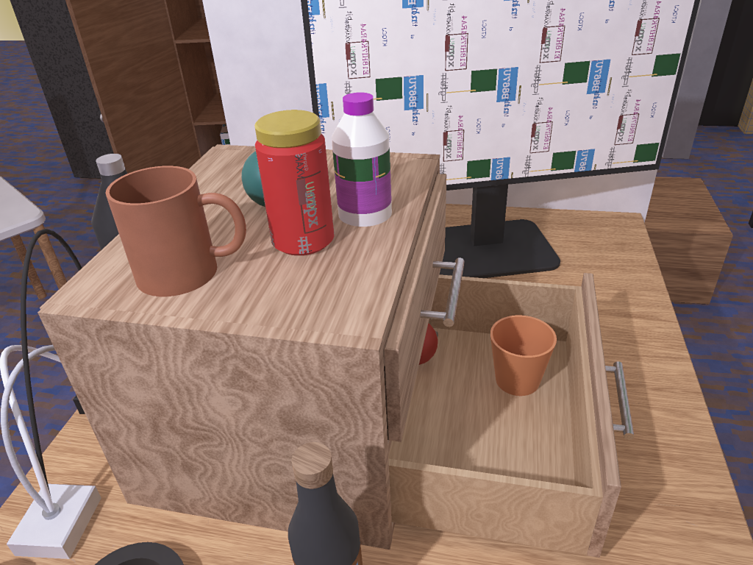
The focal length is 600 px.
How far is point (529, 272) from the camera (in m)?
1.038
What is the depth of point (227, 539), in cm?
65.7
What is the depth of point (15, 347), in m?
0.678
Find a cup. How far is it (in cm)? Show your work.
Location: (520, 342)
Edge pixels: (523, 315), (523, 395)
Size in pixels = 395 − 315 = 80 px
Actual size ≈ 10.3 cm
Depth = focal length × actual size / size in pixels = 600 × 10.3 / 80 = 77.2 cm
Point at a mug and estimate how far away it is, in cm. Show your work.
Location: (169, 229)
Edge pixels: (161, 166), (201, 286)
Size in pixels = √((201 − 161)² + (286 − 166)²) = 126 px
Actual size ≈ 11.6 cm
Depth = focal length × actual size / size in pixels = 600 × 11.6 / 126 = 55.2 cm
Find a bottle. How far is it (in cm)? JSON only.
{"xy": [320, 513], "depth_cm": 47.2}
